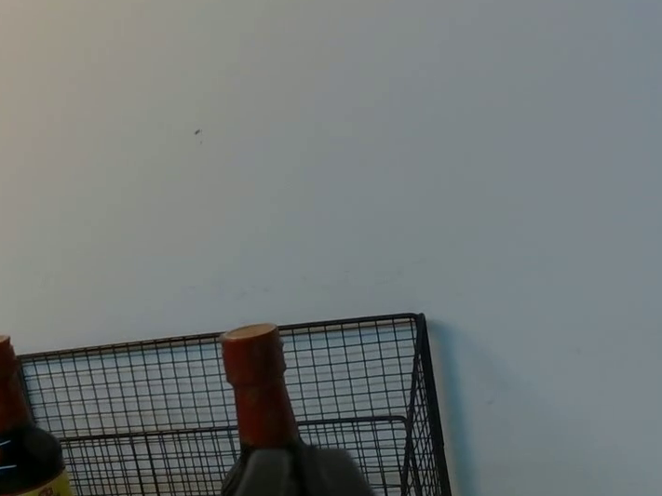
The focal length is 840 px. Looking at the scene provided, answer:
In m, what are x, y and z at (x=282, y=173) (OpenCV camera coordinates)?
(-0.036, -0.055, 0.621)

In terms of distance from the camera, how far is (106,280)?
67.4 cm

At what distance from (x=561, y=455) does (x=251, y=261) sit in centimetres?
26.8

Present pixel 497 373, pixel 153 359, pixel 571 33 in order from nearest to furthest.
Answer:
pixel 571 33, pixel 497 373, pixel 153 359

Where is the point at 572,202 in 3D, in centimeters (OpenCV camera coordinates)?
(16.0, -3.0, 58.0)

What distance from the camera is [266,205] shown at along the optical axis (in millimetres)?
629

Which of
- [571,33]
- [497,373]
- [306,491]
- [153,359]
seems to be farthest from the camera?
[153,359]

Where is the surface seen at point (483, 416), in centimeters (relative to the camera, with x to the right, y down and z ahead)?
(11.2, 12.4, 62.5)

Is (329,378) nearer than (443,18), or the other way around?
(443,18)

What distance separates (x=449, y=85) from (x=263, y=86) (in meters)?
0.131

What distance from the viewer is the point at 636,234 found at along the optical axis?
57.6 cm

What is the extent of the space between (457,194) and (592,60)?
0.388 ft

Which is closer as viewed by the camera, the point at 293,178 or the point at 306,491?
the point at 306,491

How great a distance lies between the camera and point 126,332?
68.0 centimetres

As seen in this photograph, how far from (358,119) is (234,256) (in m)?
0.141

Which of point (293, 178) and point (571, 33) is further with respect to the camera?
point (293, 178)

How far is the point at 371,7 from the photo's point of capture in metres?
0.582

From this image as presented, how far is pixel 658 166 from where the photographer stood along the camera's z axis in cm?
56.4

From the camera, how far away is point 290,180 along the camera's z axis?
2.038 ft

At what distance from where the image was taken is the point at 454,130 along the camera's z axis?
58.7cm

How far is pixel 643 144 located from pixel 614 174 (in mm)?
25

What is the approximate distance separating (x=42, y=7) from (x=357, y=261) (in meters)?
0.304

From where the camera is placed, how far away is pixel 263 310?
0.648 meters
